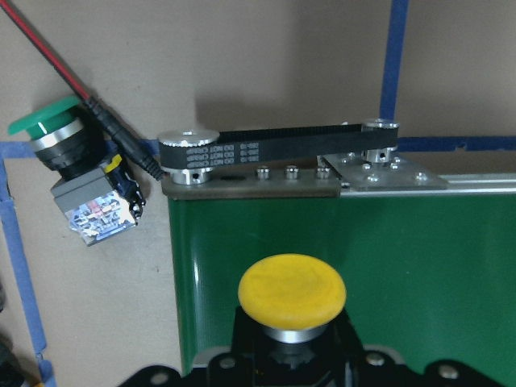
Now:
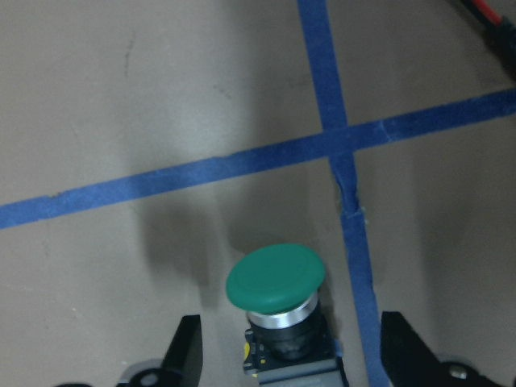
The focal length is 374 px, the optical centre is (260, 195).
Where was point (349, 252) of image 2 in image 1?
[7, 225]
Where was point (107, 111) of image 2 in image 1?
out of view
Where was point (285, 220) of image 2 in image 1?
out of view
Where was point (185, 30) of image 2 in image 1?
out of view
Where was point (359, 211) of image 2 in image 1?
[13, 199]
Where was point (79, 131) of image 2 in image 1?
out of view
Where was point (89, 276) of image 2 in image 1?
out of view
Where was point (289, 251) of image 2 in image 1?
out of view
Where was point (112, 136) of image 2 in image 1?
out of view
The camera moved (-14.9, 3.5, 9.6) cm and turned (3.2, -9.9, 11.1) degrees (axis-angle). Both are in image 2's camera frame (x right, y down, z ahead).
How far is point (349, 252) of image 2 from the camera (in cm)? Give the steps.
Match in image 1: (7, 225)
Lens distortion: small
Without the rotation = (7, 225) rotated by (-3.2, 9.9, -11.1) degrees = (101, 281)
Shift in x = 101 - 349 = -248 px
Pixels from centre = 101 - 260 = -159 px
Depth = (focal length * move right - pixels from centre * move ahead) / shift = (374 * (-14.9) - (-159) * 9.6) / (-248) = (-5572.6 - (-1526.4)) / (-248) = -4046.2 / (-248) = 16.3 cm
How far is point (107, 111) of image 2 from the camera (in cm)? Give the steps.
Match in image 1: out of view, so can't triangulate
Depth ≈ 14.6 cm
